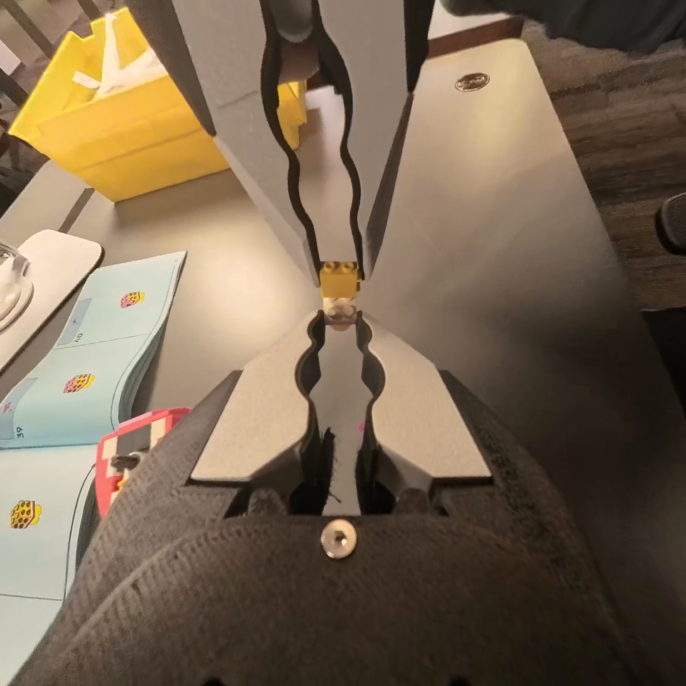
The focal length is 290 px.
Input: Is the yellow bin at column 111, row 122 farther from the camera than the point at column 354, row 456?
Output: yes
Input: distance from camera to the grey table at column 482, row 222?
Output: 0.235 m
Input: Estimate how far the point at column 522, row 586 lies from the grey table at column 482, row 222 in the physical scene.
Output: 0.249 m
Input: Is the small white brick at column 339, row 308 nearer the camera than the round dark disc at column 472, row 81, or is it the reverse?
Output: the small white brick
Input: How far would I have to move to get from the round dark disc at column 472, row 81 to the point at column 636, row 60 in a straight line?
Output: 1.674 m
